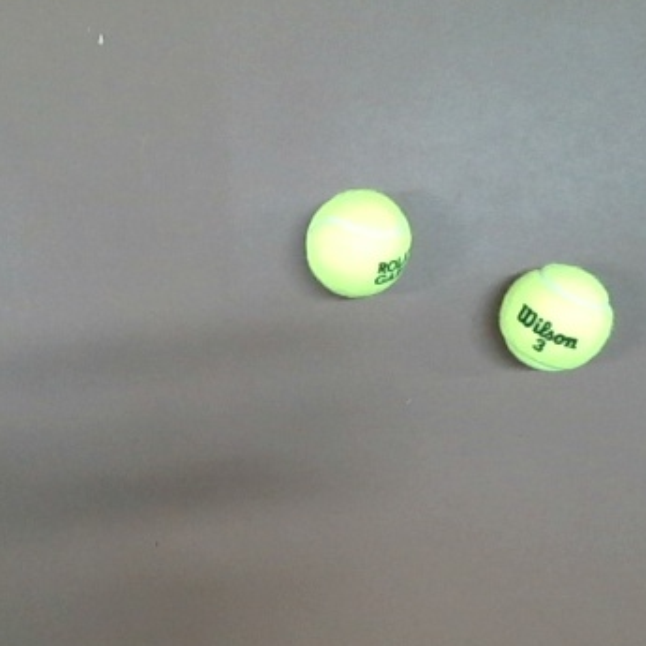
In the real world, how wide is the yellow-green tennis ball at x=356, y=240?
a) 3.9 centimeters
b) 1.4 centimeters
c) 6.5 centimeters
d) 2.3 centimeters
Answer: c) 6.5 centimeters
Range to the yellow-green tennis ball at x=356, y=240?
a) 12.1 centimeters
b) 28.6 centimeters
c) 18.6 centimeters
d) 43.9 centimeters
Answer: d) 43.9 centimeters
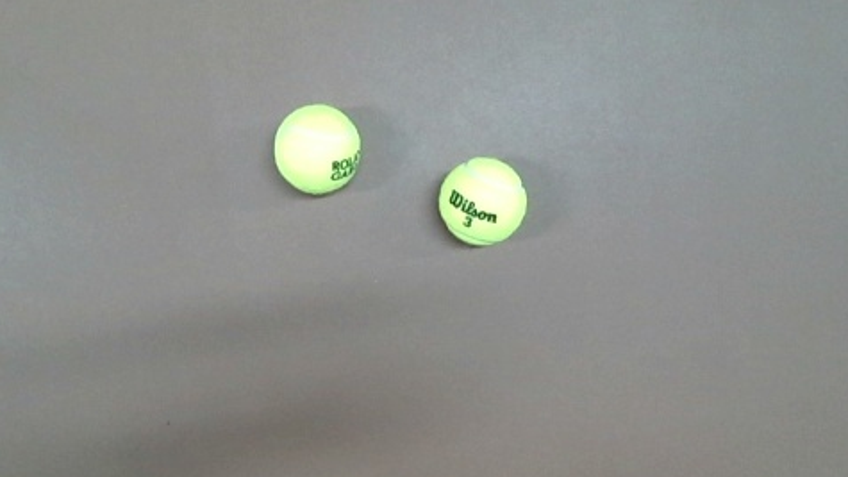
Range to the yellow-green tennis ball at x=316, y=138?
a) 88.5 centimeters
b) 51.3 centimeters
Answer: b) 51.3 centimeters
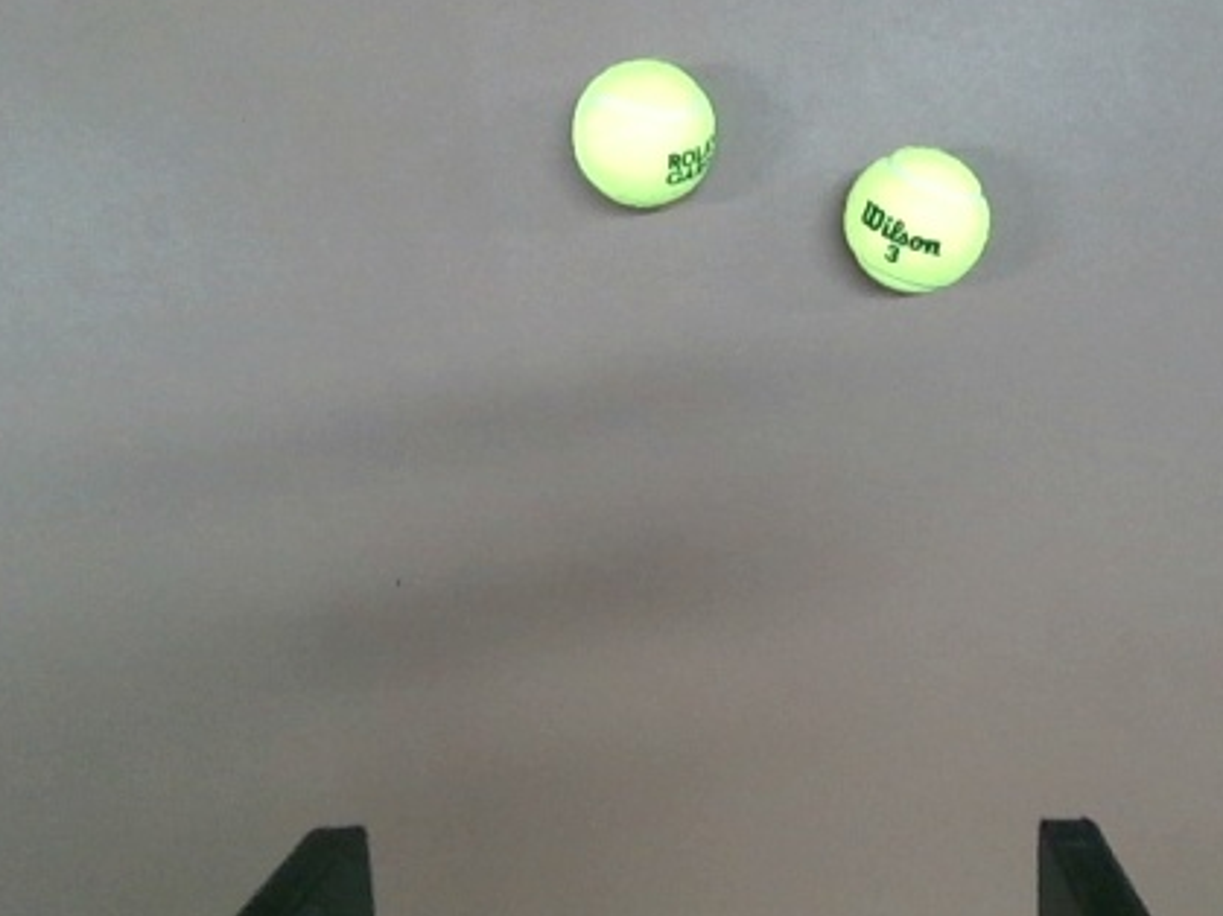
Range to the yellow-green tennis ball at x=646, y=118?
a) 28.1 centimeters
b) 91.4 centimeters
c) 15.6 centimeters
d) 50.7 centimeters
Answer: d) 50.7 centimeters
